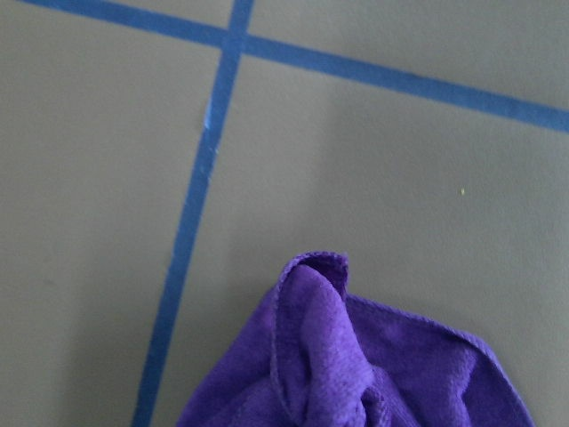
Operator: how far away is point (484, 279) from the camera in this shot
Robot: Point (484, 279) sits about 20.0 cm away.
Operator: How far into the scene is point (135, 394), counting from the camera?
Robot: I'd say 21.0 cm.
Operator: If I'm looking through this camera, how far away is point (364, 158)?
Robot: Maybe 20.2 cm.
Operator: What is the distance between the camera and point (107, 413)?
Robot: About 21.1 cm from the camera.
